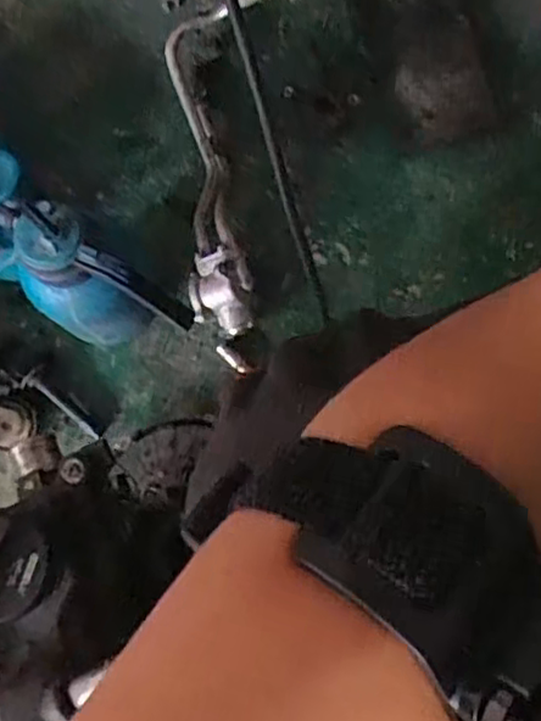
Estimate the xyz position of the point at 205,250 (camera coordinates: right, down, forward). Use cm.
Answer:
(-8.4, -14.3, 98.2)

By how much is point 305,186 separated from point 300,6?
0.260 m

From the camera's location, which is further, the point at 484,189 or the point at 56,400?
the point at 484,189

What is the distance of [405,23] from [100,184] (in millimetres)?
538

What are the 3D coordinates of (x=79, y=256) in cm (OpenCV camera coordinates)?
(-19.1, -10.5, 76.6)

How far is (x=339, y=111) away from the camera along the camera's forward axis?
1.070m

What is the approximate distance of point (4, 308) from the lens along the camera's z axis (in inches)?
40.97

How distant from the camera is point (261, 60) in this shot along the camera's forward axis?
3.750 feet

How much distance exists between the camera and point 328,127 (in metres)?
1.084

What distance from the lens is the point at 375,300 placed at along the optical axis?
3.591ft

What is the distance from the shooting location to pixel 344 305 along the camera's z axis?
3.529 ft

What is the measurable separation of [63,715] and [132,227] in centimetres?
82.3

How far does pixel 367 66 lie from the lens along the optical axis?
116.3 cm

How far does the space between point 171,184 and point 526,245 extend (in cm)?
50.4

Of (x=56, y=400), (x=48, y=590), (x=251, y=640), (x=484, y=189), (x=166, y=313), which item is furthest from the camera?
(x=484, y=189)

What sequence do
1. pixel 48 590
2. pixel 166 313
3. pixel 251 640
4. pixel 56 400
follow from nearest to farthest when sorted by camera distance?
1. pixel 251 640
2. pixel 48 590
3. pixel 166 313
4. pixel 56 400

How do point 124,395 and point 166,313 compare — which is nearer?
point 166,313

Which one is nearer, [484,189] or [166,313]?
[166,313]

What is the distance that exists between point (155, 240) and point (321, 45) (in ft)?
1.275

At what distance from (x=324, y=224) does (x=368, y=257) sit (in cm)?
7.9

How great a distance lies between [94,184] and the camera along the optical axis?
3.523ft

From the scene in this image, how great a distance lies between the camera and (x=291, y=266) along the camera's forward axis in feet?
3.380

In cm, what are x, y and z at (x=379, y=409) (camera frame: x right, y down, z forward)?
(2.3, 1.1, 16.2)
